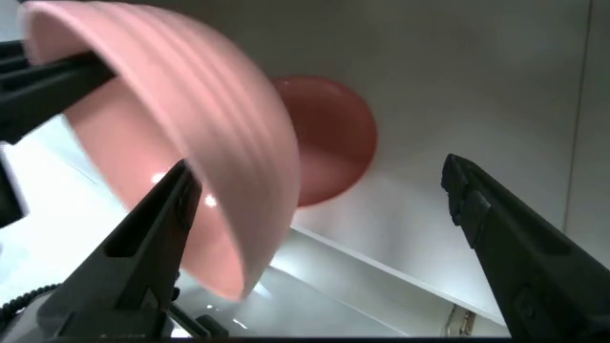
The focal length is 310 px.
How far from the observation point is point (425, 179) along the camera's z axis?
0.957 ft

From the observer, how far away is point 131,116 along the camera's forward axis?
0.652ft

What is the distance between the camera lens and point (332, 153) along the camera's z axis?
0.307 meters

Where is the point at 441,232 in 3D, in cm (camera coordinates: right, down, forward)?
(11.6, 5.2, 26.7)

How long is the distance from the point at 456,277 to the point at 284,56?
30.6cm

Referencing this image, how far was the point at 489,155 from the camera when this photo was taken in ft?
0.967

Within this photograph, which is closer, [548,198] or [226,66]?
[226,66]

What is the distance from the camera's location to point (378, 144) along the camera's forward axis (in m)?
0.317

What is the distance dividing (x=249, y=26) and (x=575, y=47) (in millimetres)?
384

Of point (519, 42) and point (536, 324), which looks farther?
point (519, 42)

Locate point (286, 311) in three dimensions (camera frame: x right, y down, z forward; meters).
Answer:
(-0.034, 0.277, 0.619)

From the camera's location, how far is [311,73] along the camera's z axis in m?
0.377

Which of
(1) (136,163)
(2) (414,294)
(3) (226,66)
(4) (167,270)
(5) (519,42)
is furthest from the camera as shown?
(2) (414,294)

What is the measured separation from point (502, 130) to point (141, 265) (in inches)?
13.08

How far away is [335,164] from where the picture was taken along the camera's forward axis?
0.300 meters

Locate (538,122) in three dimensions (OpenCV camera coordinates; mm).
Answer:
(227, -47, 304)

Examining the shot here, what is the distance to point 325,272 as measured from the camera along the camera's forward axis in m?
0.531

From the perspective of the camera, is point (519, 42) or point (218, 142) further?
point (519, 42)

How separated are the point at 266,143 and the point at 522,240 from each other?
0.088 meters

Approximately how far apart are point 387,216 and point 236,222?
199 mm

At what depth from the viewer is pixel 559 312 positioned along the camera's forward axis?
0.067 m

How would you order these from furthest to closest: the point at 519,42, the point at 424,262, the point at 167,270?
the point at 519,42 → the point at 424,262 → the point at 167,270

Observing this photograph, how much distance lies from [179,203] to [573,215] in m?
0.306
